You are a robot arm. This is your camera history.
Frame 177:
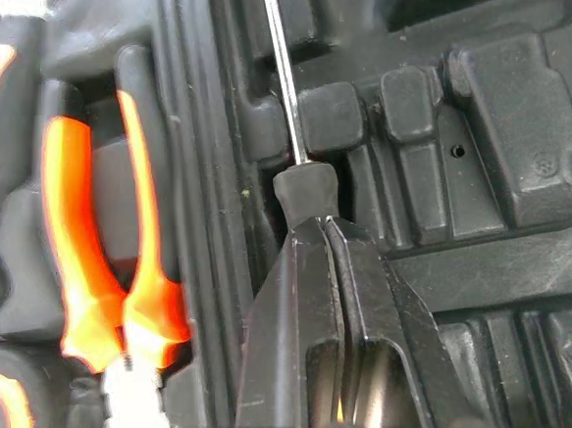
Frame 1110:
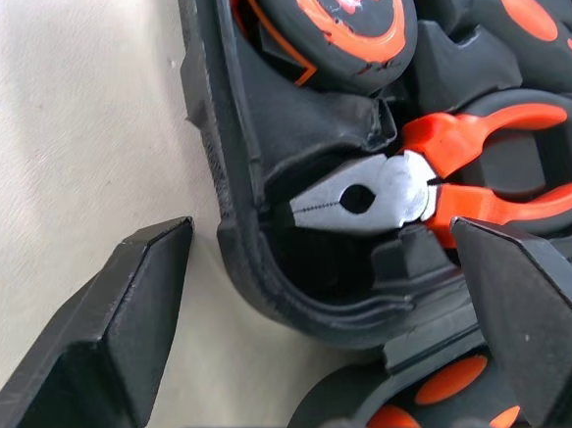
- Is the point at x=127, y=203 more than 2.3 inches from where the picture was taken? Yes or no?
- yes
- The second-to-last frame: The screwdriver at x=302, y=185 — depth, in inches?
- roughly 4.1 inches
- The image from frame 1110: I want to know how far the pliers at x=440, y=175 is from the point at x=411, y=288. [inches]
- roughly 1.4 inches
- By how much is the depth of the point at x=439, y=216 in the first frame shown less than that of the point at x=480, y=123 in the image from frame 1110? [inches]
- 0.9 inches
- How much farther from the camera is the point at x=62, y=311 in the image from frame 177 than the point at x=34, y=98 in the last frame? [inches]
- 1.0 inches
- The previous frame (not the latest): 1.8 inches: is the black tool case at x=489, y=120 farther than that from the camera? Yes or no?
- yes
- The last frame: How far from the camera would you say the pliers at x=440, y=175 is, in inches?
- roughly 4.5 inches
